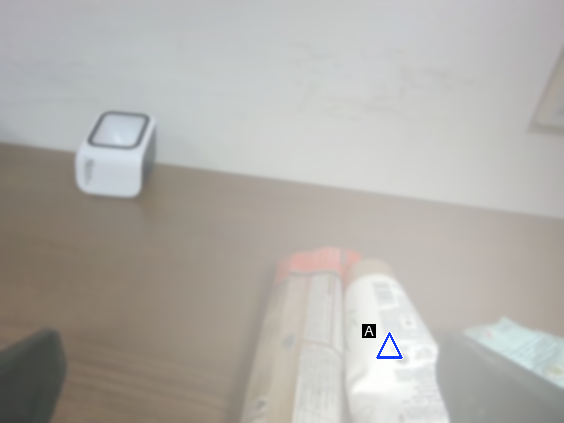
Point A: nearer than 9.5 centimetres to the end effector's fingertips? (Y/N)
N

